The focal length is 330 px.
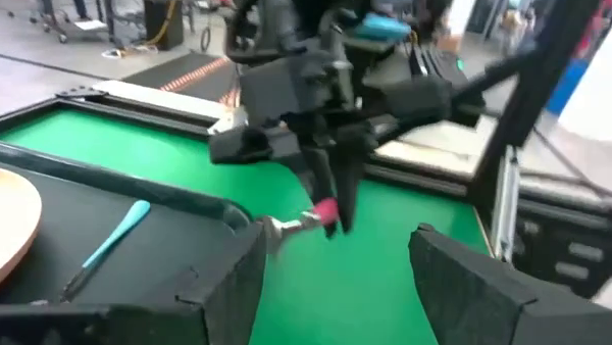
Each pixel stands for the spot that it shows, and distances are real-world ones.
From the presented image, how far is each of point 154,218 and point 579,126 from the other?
4.009 metres

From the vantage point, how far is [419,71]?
0.815m

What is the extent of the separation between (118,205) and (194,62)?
3410 millimetres

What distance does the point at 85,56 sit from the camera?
3214 millimetres

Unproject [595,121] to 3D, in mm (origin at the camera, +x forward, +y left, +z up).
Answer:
(3089, -2737, 477)

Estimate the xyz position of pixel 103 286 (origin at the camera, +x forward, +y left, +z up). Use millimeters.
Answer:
(293, 182, -103)

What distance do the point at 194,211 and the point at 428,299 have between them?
347mm

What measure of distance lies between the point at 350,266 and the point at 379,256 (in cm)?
4.1

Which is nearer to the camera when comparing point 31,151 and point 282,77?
point 282,77

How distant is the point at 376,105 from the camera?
247mm

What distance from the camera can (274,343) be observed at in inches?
10.59

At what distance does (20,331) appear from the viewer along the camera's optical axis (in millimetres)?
36

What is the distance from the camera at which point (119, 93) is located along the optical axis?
642 mm

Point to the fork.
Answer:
(307,217)

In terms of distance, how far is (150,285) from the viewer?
300mm

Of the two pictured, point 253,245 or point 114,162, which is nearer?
point 253,245

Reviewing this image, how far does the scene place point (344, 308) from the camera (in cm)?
30.5

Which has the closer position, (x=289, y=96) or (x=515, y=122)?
(x=289, y=96)
